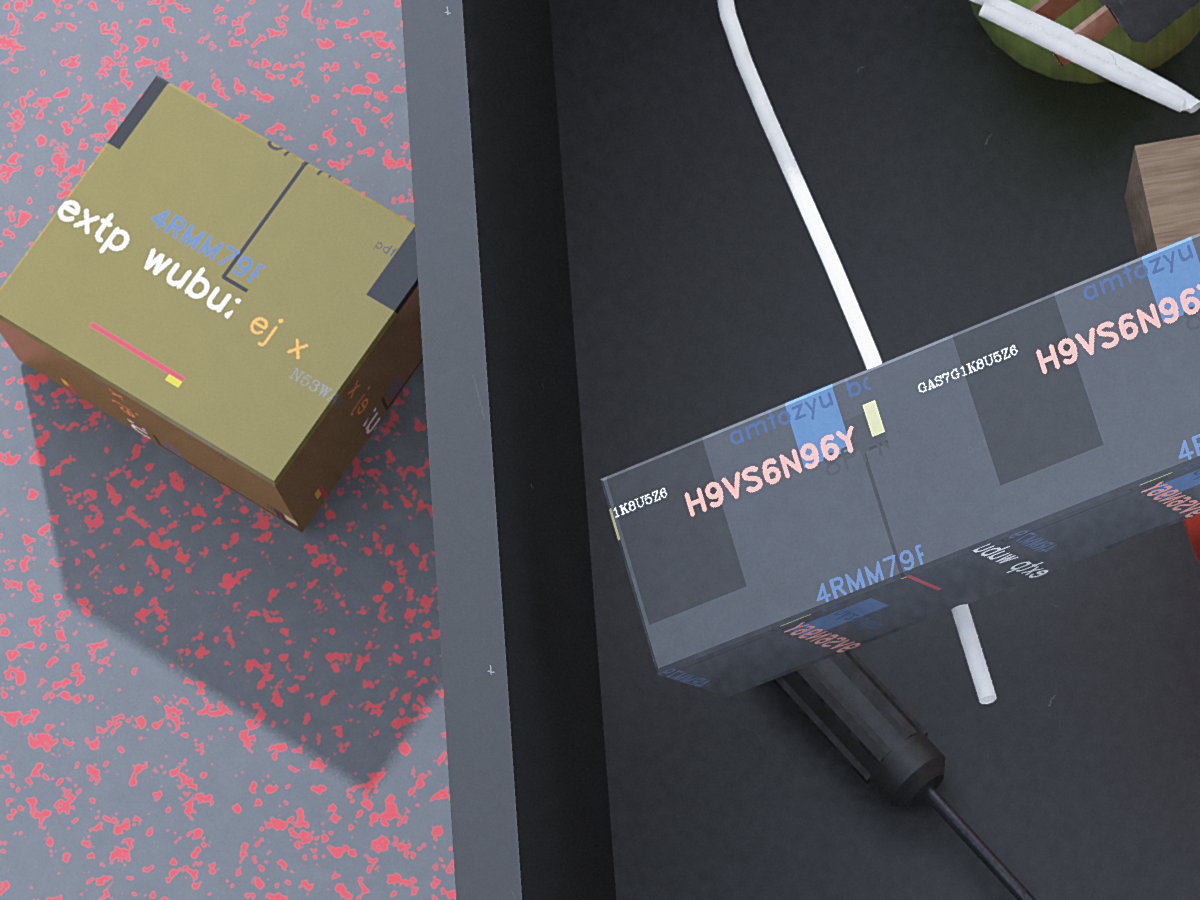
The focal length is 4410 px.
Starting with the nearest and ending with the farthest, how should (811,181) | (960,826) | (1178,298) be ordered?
(1178,298) < (960,826) < (811,181)

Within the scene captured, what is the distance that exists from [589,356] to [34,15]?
0.562 feet

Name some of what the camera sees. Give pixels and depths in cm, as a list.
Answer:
- screwdriver (882,743): 98.2 cm

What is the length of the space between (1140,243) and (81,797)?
275 mm

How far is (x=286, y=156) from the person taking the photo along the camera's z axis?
1036mm

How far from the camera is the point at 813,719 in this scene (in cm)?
99.2

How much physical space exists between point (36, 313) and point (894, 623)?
25.0cm

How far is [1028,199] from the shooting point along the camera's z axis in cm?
104.1

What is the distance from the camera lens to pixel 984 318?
1.032 metres

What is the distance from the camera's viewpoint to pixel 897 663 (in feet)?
3.299

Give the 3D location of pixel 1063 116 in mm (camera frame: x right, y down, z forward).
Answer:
(110, -79, 1048)

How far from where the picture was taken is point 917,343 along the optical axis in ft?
3.386

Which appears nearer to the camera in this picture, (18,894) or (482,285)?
(482,285)

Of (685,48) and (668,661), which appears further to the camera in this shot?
(685,48)

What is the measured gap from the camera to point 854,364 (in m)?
1.032

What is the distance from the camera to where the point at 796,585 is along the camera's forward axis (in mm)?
860

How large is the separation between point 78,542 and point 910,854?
0.212 metres

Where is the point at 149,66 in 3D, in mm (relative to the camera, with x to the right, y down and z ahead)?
(-111, -94, 1087)
